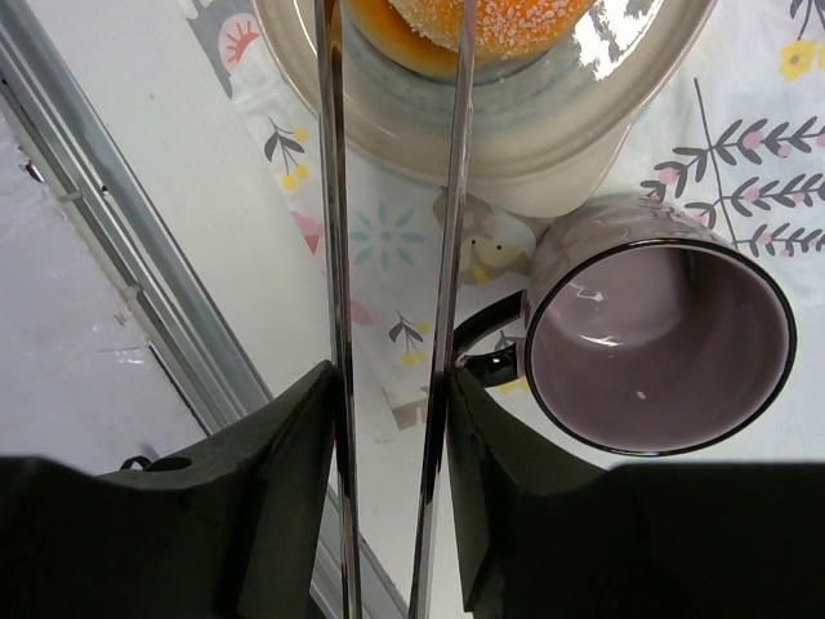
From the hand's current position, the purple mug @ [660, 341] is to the right.
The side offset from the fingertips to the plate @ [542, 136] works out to 63 millimeters right.
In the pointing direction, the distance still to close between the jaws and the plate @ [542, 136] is 122 millimeters.
